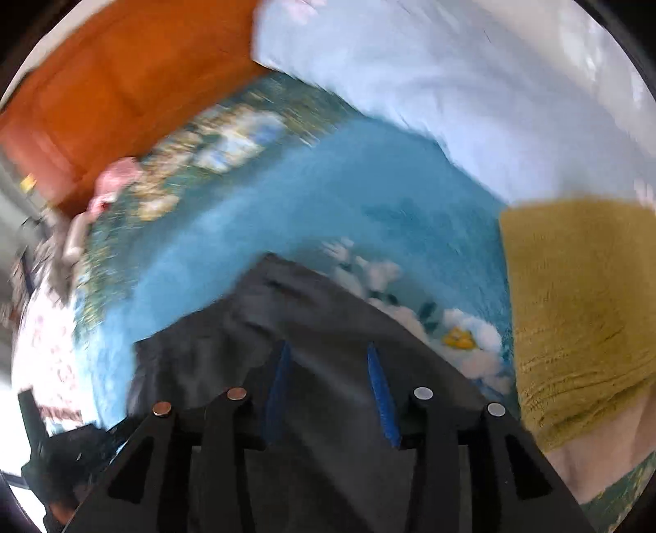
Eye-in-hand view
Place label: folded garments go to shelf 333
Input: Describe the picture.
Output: A gripper with blue-tipped fingers is over a bed where dark grey clothing lies on a blue floral blanket, near a pale pillow and a mustard-coloured folded fabric.
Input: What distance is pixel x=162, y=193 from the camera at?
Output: 434 mm
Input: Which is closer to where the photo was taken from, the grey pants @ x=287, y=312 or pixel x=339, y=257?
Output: The grey pants @ x=287, y=312
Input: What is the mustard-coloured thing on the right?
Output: It is a folded piece of knitted or woven fabric.
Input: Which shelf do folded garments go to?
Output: Folded garments go to shelf 333.
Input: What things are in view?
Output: There is a bed with a wooden headboard, a pale pillow, a blue floral blanket, a dark grey garment, a mustard folded fabric and a black gripper with blue tips.
